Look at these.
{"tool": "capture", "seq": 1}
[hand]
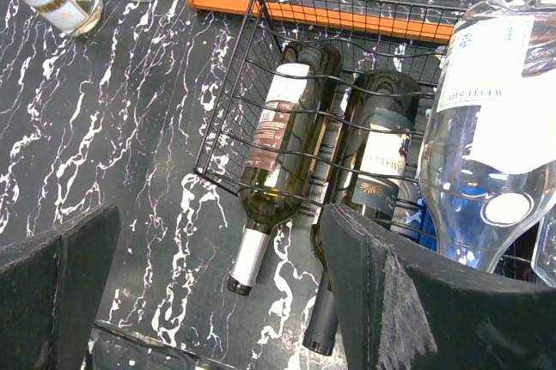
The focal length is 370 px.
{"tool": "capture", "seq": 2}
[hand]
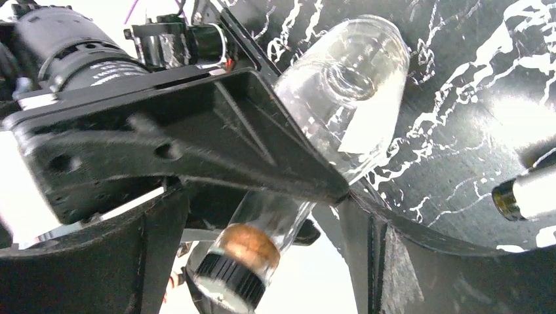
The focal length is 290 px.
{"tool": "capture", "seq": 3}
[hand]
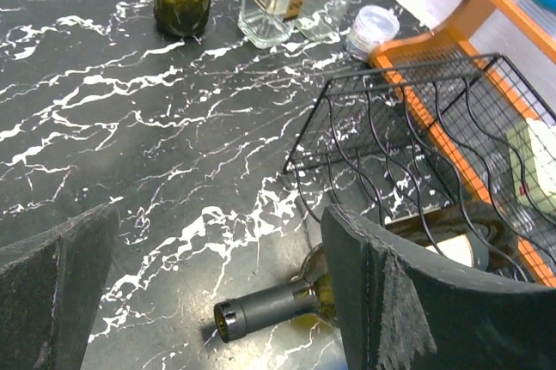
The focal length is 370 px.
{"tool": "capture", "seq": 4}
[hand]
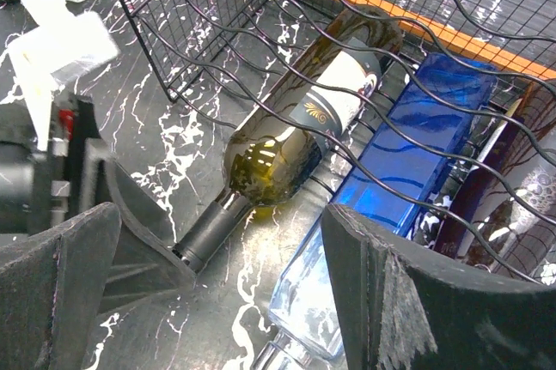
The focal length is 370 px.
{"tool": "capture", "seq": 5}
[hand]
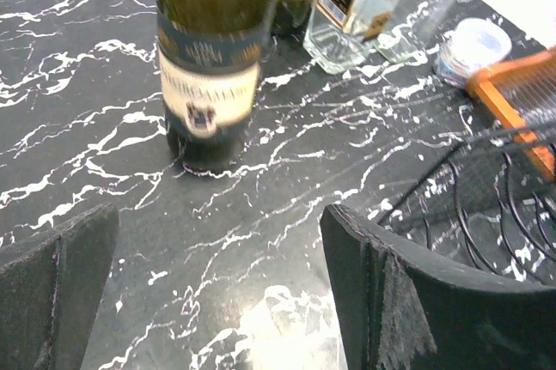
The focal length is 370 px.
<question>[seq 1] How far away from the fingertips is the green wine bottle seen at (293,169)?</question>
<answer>Something like 25.4 cm.</answer>
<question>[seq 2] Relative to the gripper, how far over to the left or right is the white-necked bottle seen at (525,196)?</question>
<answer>My estimate is 16.4 cm to the right.</answer>
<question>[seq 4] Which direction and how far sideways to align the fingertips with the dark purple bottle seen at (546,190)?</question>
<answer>Best guess: 23.6 cm to the right.</answer>
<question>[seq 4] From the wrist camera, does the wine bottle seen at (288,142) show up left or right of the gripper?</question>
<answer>Right, as far as I can tell.</answer>
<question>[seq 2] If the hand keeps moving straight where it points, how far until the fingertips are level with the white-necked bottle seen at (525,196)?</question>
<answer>Approx. 1.2 cm.</answer>
